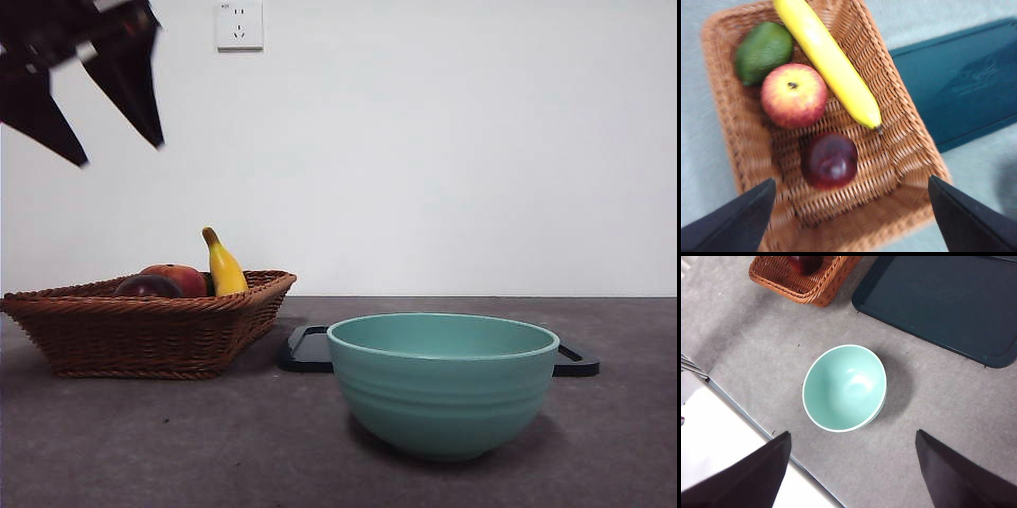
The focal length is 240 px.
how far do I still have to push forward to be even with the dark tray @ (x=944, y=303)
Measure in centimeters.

27

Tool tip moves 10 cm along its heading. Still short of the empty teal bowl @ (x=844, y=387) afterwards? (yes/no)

yes

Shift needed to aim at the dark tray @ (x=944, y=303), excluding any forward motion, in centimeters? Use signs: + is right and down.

+13, -5

